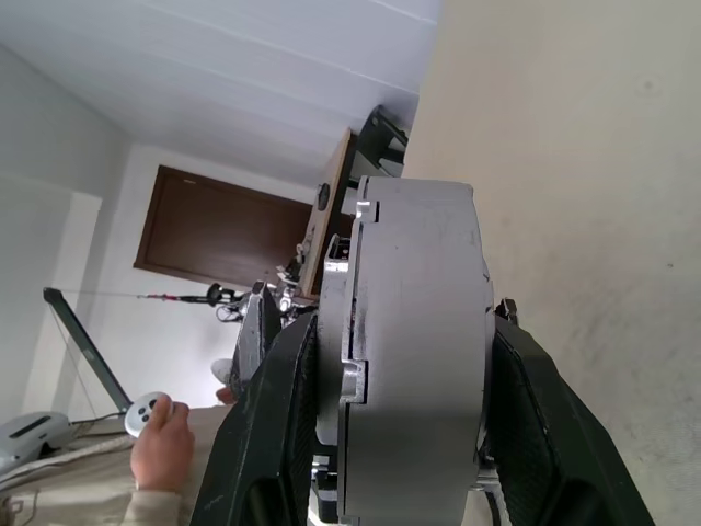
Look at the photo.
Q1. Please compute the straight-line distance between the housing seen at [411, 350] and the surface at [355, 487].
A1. ~30 millimeters.

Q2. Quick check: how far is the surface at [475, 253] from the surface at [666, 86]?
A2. ~209 millimeters.

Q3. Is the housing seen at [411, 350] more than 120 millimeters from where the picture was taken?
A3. Nope.

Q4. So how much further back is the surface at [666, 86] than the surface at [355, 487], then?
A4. ~131 millimeters.

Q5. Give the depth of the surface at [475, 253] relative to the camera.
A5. ~81 millimeters.

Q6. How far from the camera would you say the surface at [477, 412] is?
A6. ~75 millimeters.

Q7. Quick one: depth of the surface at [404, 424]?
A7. ~76 millimeters.

